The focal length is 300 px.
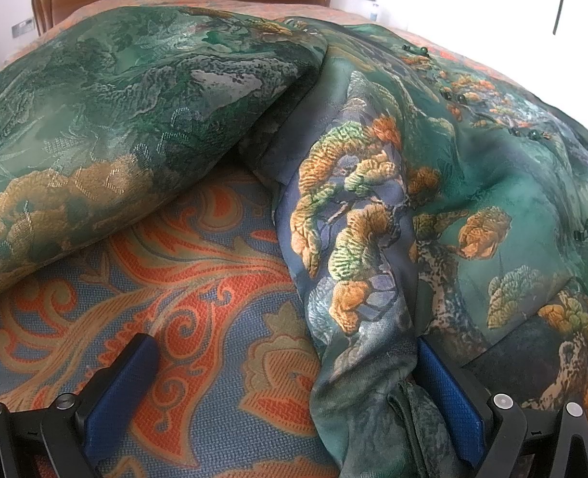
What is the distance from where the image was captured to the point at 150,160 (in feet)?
0.300

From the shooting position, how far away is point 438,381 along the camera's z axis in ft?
0.237

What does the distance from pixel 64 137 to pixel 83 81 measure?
0.030 meters

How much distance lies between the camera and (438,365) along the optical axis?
0.245ft

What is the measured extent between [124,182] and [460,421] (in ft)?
0.417

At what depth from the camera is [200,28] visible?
106 millimetres

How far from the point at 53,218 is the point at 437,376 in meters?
0.134

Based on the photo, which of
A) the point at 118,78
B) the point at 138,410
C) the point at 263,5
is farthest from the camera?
the point at 263,5

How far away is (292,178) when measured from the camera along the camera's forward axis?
107 mm

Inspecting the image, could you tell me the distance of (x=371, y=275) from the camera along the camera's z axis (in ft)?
0.272

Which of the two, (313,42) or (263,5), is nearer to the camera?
(313,42)

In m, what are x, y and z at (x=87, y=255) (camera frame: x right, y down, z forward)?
(-0.084, 0.006, 0.097)

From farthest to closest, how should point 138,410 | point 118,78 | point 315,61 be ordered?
point 315,61 → point 118,78 → point 138,410

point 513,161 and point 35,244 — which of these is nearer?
point 35,244

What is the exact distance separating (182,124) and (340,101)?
0.063 meters

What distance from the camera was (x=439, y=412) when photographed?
65 millimetres

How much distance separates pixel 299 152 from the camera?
10.8cm

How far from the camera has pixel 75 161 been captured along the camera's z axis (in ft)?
0.258

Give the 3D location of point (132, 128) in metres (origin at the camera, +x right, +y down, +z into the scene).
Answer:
(-0.058, -0.041, 0.089)

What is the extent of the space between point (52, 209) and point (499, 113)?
0.373 m

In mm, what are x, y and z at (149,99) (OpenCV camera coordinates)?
(-53, -53, 91)

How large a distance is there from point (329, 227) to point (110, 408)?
0.085 metres

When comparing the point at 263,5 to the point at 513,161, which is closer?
the point at 513,161
